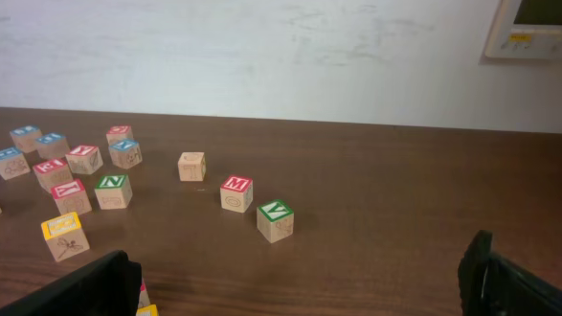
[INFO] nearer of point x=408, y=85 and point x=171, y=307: Point x=171, y=307
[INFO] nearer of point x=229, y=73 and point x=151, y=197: Point x=151, y=197
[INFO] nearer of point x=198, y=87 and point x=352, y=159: Point x=352, y=159
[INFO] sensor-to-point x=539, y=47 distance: 0.530 m
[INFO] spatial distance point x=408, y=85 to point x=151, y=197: 0.486 m
